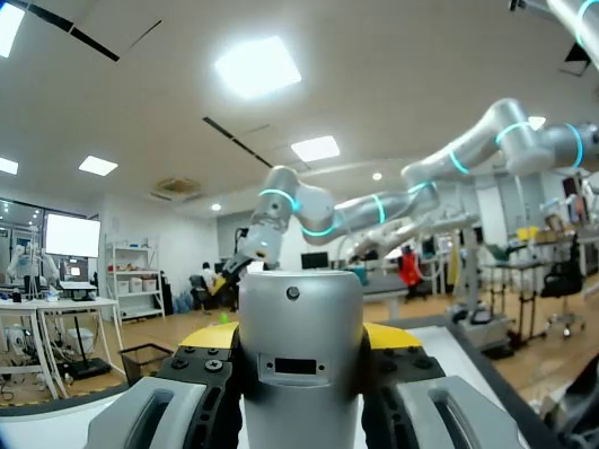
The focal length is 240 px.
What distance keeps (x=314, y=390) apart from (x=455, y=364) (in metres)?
0.434

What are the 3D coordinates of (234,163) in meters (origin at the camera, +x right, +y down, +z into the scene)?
(-1.040, -0.972, 3.611)

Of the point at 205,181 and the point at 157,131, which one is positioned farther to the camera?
the point at 205,181

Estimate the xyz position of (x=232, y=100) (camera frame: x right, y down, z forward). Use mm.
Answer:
(-700, -1283, 2187)

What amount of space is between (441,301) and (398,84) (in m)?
3.312

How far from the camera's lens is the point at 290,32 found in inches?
55.83

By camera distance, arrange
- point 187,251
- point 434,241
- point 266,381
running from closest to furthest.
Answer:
point 266,381, point 434,241, point 187,251

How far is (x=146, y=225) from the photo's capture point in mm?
4451

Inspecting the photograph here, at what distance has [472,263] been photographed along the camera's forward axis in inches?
68.91

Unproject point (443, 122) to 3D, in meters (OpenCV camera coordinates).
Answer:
(2.010, -1.431, 2.680)

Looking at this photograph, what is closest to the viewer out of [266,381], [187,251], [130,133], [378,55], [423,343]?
[266,381]

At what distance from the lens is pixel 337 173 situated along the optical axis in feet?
13.876

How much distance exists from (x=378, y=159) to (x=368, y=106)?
151.5cm

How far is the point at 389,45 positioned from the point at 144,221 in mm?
5274

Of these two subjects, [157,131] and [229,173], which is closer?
[157,131]

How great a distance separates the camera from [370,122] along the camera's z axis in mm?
2784

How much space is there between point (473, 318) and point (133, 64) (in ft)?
11.839

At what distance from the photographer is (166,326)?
3358 mm

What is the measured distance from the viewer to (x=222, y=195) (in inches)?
194.21

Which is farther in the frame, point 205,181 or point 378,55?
point 205,181

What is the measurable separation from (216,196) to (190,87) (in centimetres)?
326.7

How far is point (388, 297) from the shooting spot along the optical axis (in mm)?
1472

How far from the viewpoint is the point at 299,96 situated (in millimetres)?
2254
